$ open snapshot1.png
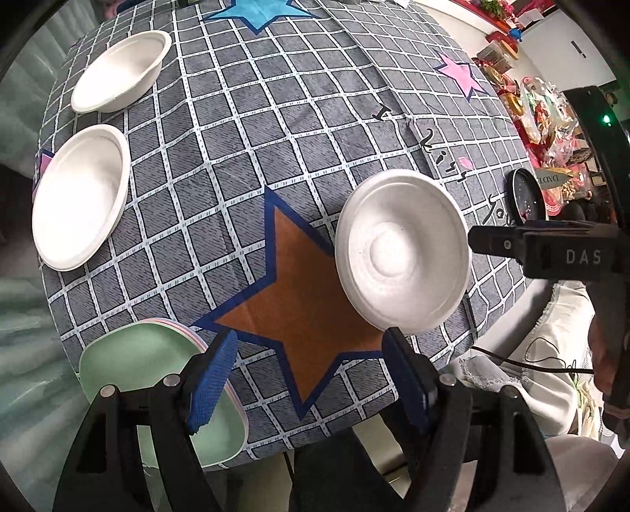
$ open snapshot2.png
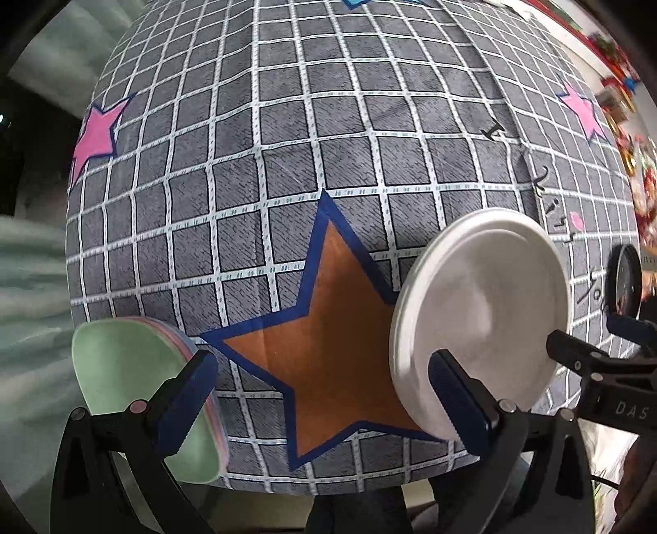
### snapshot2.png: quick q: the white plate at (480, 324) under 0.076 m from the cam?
no

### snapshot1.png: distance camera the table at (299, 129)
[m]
0.199 m

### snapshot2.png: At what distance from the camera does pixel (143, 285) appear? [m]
0.160 m

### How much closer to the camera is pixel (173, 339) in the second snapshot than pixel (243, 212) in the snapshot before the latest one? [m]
0.059 m

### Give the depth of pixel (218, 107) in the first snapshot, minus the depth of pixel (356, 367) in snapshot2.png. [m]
0.027 m

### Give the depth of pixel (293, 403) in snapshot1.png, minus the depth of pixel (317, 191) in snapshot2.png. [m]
0.040 m

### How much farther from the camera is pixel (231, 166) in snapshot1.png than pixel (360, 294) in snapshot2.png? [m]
0.031 m

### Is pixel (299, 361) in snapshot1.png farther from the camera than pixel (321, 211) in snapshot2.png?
yes

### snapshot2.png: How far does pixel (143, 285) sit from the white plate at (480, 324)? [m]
0.248 m

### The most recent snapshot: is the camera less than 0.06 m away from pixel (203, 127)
no

